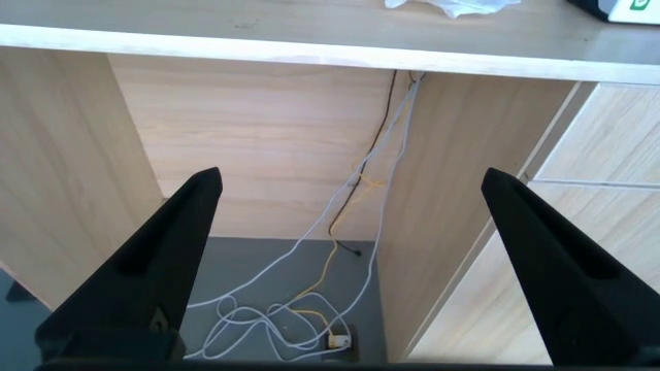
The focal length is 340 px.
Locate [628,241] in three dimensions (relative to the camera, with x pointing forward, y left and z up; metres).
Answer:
(0.505, -0.440, -0.070)

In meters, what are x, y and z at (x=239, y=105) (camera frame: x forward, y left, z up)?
(0.919, 0.247, 0.238)

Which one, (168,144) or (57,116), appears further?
(168,144)

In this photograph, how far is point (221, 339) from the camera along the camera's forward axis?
1086 mm

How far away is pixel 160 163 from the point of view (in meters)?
1.06

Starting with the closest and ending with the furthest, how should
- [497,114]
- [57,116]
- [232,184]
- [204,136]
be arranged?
[497,114] < [57,116] < [204,136] < [232,184]

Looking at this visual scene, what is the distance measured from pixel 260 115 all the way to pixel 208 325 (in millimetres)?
695

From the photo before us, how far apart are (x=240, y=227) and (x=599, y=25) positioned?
1155mm

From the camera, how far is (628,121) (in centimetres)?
34.5

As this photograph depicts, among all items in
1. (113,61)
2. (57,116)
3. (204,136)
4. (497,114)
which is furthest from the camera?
(204,136)

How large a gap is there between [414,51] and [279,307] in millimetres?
1032

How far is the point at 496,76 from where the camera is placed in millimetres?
494

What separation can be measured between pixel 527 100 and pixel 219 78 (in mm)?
713

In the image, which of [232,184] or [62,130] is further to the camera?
[232,184]

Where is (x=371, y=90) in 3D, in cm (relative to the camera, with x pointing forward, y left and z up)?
(88.0, -10.4, 26.8)

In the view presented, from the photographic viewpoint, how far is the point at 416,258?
0.82 meters

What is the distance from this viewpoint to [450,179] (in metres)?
0.65

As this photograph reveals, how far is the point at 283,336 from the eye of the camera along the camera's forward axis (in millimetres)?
1097

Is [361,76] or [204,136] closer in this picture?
[361,76]

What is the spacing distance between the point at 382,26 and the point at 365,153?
0.70 m

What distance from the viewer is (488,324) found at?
72.1cm

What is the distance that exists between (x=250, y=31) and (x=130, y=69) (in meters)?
0.71

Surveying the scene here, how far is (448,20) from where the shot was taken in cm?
35.2
